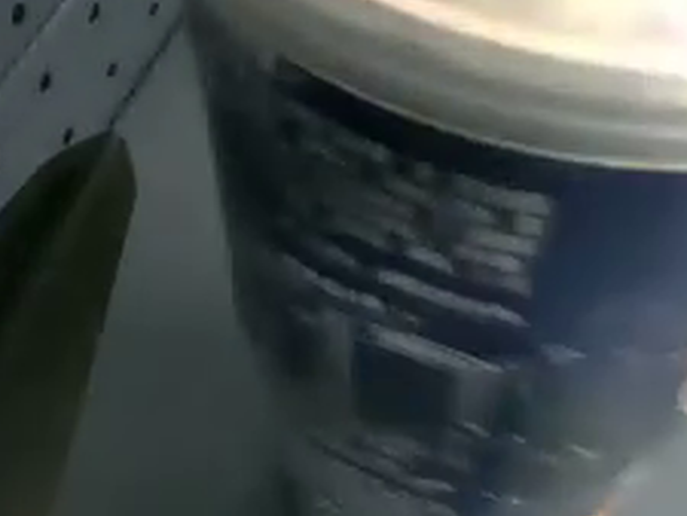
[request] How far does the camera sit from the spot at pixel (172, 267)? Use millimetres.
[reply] 278 millimetres.
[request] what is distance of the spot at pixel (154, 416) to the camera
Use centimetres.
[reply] 25.7 centimetres.
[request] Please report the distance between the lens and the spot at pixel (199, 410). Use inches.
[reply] 10.1 inches.
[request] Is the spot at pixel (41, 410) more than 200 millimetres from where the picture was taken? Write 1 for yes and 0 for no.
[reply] 0
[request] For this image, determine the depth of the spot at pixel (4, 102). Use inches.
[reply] 10.0 inches.
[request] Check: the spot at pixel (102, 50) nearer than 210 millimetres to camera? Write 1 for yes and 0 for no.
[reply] 0
